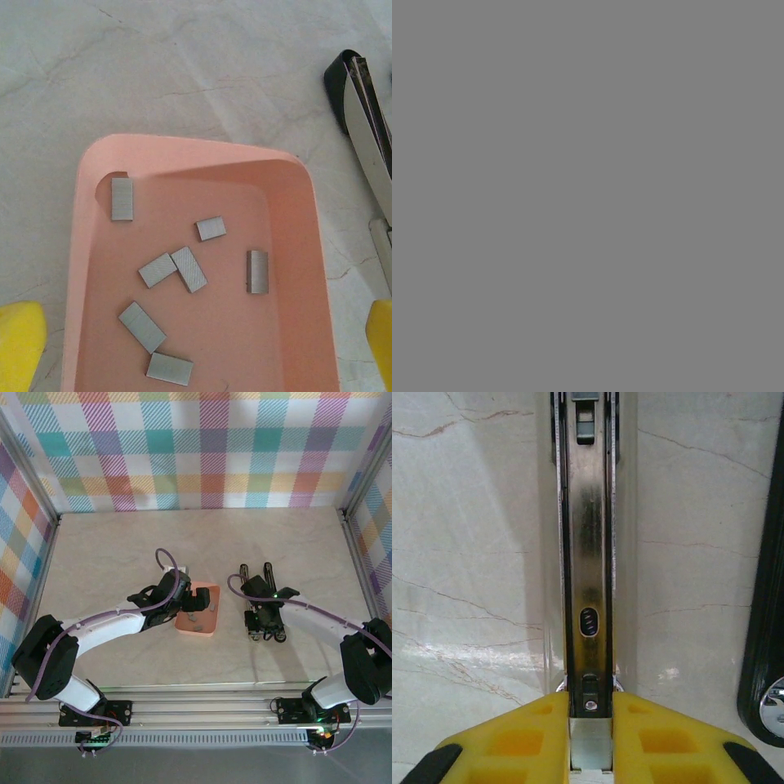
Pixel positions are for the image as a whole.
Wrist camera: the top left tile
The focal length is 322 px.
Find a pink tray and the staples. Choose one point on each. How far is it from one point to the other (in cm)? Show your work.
Pink tray: pixel (192, 147), depth ≈ 17.5 cm
Staples: pixel (188, 268), depth ≈ 19.1 cm
Difference in the image plane ≈ 6.9 cm
Depth difference = 19.1 - 17.5 = 1.6 cm
Distance = √(difference in the image plane² + depth difference²) = √(6.9² + 1.6²) = 7.1 cm
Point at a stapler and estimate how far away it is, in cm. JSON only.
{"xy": [371, 155], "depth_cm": 24.5}
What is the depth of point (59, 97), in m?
0.201
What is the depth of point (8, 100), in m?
0.191
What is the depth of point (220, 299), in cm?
19.7
